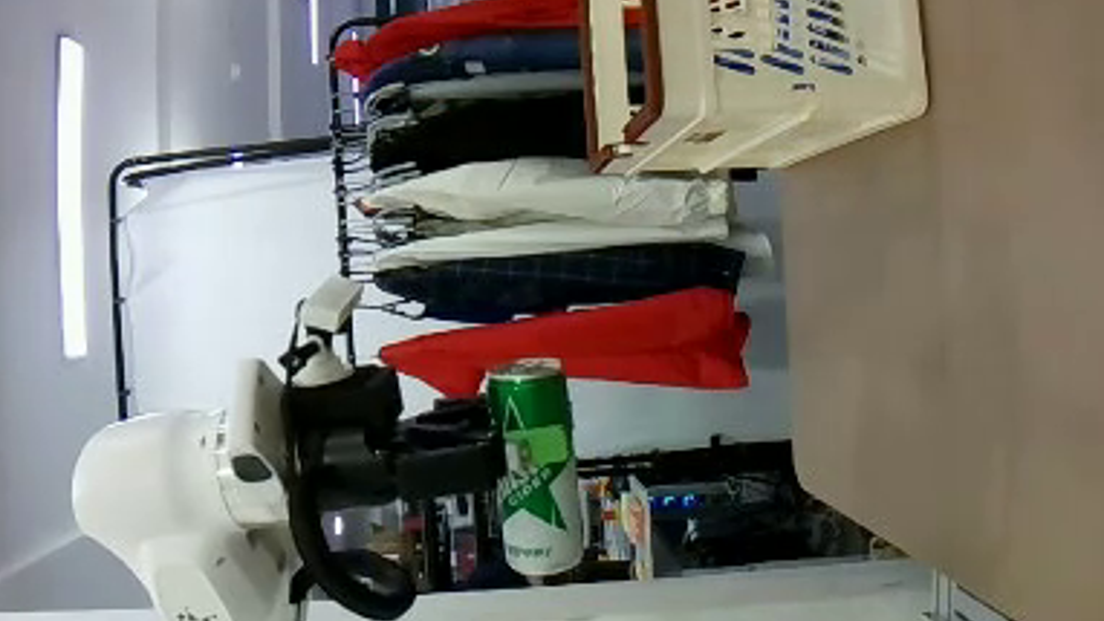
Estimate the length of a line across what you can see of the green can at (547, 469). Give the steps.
True span: about 4.7 cm
Endpoints: (503, 475), (577, 466)
Span in pixels = sqrt((577 - 503)^2 + (475 - 466)^2) = 75 px
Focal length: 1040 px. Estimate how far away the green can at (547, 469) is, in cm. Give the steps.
Depth = focal length * true span / span in pixels = 1040 * 4.7 / 75 = 65.2 cm
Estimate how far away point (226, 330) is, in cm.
279.4
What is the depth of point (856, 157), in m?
0.848
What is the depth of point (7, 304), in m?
2.767
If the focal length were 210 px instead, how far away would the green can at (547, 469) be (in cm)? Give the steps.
Depth = focal length * true span / span in pixels = 210 * 4.7 / 75 = 13.2 cm
